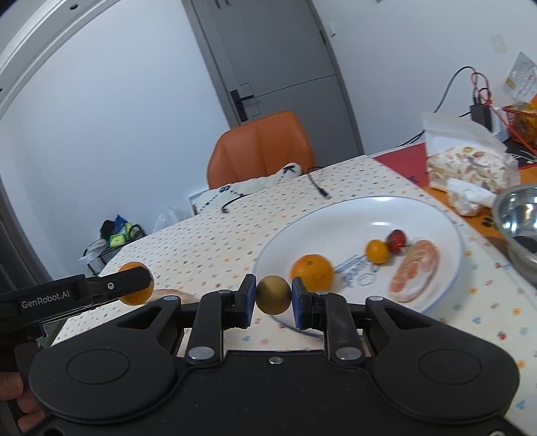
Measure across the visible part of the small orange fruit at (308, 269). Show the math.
True size ≈ 4.0 cm
Edges: (296, 261), (331, 284)
Size in pixels = √((331 − 296)² + (284 − 261)²) = 42 px
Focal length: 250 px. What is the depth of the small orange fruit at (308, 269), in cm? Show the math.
Depth = focal length × true size / size in pixels = 250 × 4.0 / 42 = 23.8 cm
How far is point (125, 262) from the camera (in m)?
0.521
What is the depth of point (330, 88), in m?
1.613
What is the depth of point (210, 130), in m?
1.678
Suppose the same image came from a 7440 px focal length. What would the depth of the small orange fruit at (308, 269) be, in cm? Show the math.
Depth = focal length × true size / size in pixels = 7440 × 4.0 / 42 = 708.6 cm
